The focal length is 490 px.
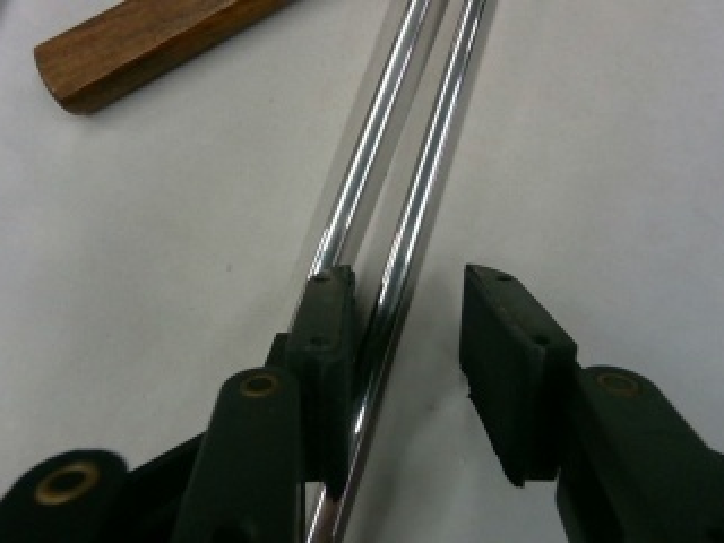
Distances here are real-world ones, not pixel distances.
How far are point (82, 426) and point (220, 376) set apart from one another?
34mm

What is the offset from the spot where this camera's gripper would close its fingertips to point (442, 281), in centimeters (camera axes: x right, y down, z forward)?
(0.7, -0.5, 0.0)

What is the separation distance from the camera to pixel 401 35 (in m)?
0.118

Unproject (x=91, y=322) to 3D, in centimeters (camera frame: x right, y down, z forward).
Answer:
(-6.4, 1.2, 11.6)

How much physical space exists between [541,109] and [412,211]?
3.9cm

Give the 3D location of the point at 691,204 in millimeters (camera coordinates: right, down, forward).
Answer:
(77, -16, 112)

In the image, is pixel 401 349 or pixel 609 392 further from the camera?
pixel 401 349

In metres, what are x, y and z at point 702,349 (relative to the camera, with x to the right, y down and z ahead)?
(0.078, 0.018, 0.110)

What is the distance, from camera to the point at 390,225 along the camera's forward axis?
115 mm

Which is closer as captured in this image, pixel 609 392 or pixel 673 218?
pixel 609 392

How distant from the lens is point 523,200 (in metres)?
0.114

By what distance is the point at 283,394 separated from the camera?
2.59 inches

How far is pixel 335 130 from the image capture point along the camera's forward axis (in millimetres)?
117

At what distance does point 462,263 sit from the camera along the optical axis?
114mm

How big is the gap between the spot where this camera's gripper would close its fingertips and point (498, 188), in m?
0.034

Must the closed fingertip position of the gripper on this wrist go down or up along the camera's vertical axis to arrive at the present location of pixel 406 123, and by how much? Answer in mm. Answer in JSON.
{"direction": "up", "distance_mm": 43}

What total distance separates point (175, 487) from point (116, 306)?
0.065 m

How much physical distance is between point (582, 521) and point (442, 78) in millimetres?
96

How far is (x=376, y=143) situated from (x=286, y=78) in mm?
27

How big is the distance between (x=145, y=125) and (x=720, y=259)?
13.9 cm

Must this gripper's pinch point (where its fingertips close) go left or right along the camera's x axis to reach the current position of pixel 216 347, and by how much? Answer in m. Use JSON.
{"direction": "left", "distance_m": 0.045}

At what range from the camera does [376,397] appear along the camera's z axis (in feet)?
0.368

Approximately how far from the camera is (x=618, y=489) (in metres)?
0.054

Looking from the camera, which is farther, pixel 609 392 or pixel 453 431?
pixel 453 431

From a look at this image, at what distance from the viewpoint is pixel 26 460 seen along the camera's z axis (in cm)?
11.5
